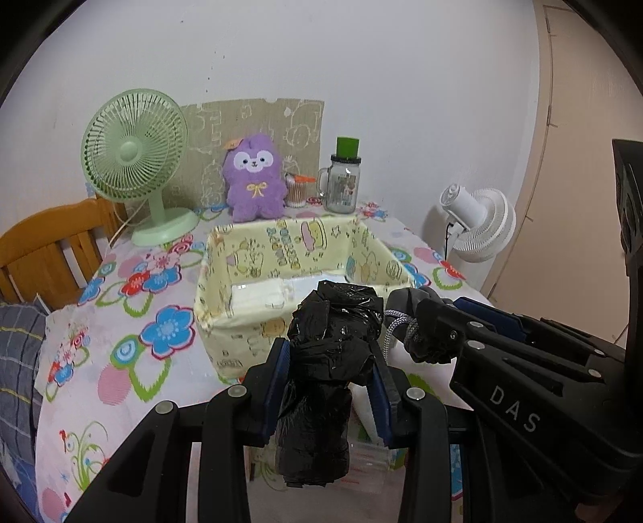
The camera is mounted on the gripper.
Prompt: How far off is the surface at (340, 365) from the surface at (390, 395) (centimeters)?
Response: 3.1cm.

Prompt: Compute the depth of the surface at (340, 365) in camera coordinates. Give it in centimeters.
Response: 10.2cm.

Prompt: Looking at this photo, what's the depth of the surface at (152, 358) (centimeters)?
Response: 23.0cm.

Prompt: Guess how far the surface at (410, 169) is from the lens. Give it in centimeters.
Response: 73.3cm.

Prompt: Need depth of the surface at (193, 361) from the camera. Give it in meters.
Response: 0.240m.

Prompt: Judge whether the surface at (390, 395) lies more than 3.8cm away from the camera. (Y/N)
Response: Y.

